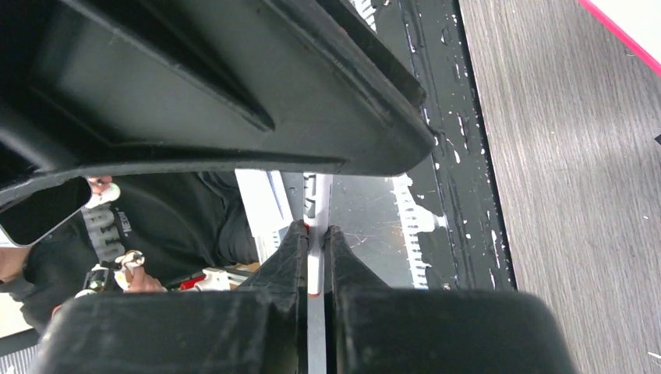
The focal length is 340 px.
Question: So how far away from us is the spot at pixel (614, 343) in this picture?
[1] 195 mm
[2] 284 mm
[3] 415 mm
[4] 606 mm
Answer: [2]

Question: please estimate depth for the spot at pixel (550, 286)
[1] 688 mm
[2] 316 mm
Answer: [2]

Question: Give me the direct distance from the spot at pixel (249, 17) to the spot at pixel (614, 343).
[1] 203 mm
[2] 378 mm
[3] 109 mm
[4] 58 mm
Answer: [2]

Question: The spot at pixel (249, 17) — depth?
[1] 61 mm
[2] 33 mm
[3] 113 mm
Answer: [1]

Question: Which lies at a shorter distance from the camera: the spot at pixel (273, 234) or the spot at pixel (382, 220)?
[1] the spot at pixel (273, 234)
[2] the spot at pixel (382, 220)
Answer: [2]

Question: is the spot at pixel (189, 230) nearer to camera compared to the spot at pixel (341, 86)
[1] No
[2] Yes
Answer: [1]

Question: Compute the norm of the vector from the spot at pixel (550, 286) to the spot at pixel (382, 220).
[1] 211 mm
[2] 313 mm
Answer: [1]

